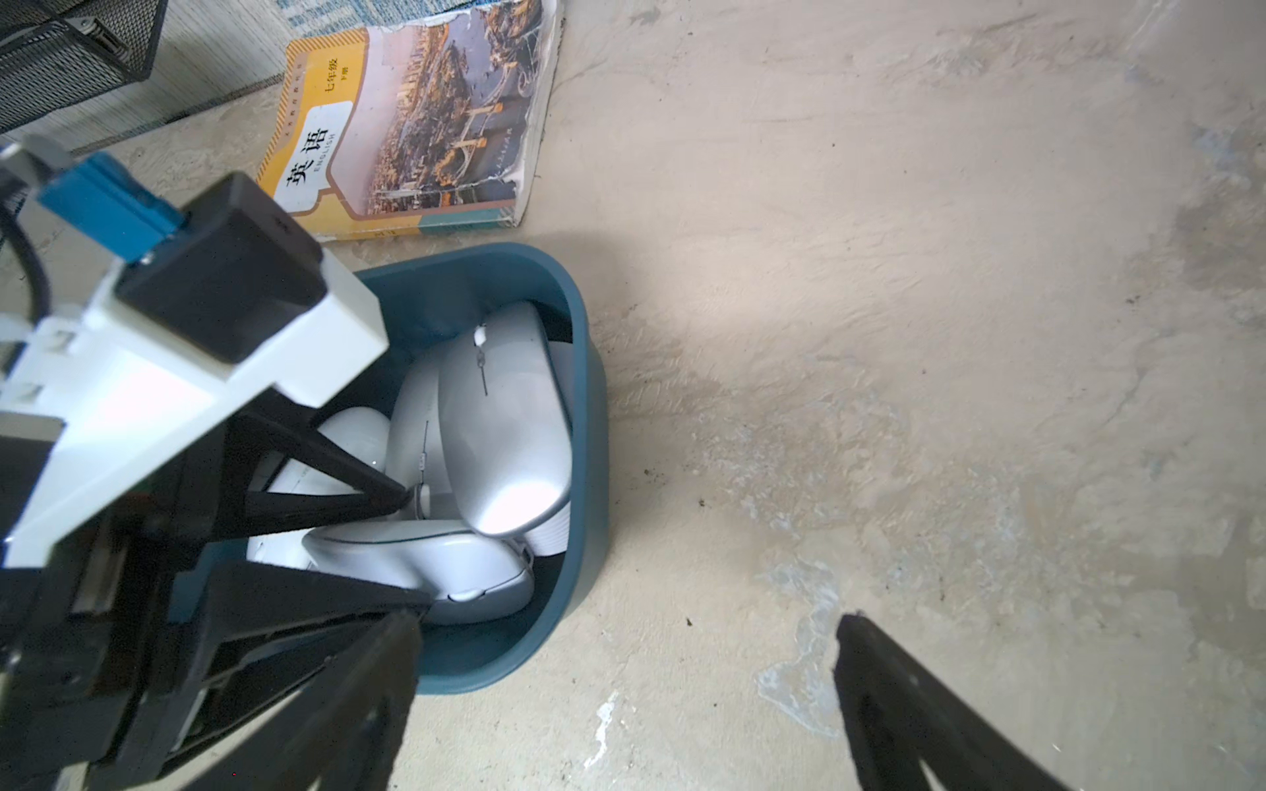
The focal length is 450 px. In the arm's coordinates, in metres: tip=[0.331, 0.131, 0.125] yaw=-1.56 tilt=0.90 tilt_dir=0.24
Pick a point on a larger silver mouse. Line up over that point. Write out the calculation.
Larger silver mouse: pixel (503, 417)
Going straight down, the gripper lands at: (696, 620)
Error right in the picture ≈ -0.070 m
Error up in the picture ≈ 0.073 m
Picture right, in the arm's axes = (cos(yaw), sin(yaw)) = (cos(-1.56), sin(-1.56)) = (0.011, -1.000)
Picture up, in the arm's axes = (-sin(yaw), cos(yaw)) = (1.000, 0.011)
Move = error right × picture right + error up × picture up = -0.070 × (0.011, -1.000) + 0.073 × (1.000, 0.011) = (0.072, 0.071) m
Goal = tip + move = (0.331, 0.131) + (0.072, 0.071) = (0.403, 0.202) m
Length of the move = √(0.072² + 0.071²) = 0.101 m
Lined up before the move (within 0.02 m)? 0.101 ≥ 0.02, so no
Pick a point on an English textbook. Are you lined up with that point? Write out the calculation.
English textbook: pixel (411, 124)
Going straight down, the gripper lands at: (696, 620)
Error right in the picture ≈ -0.193 m
Error up in the picture ≈ 0.309 m
Picture right, in the arm's axes = (cos(yaw), sin(yaw)) = (cos(-1.56), sin(-1.56)) = (0.011, -1.000)
Picture up, in the arm's axes = (-sin(yaw), cos(yaw)) = (1.000, 0.011)
Move = error right × picture right + error up × picture up = -0.193 × (0.011, -1.000) + 0.309 × (1.000, 0.011) = (0.307, 0.196) m
Goal = tip + move = (0.331, 0.131) + (0.307, 0.196) = (0.638, 0.327) m
Length of the move = √(0.307² + 0.196²) = 0.364 m
Lined up (within 0.02 m)? 0.364 ≥ 0.02, so no
